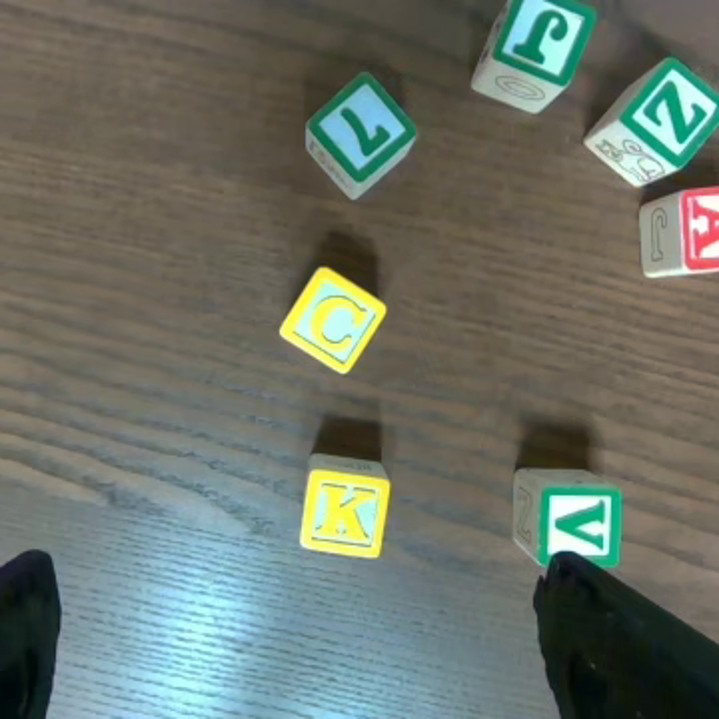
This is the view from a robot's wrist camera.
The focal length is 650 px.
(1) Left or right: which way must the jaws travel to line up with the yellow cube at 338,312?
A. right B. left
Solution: A
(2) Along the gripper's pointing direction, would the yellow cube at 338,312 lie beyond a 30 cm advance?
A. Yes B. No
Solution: B
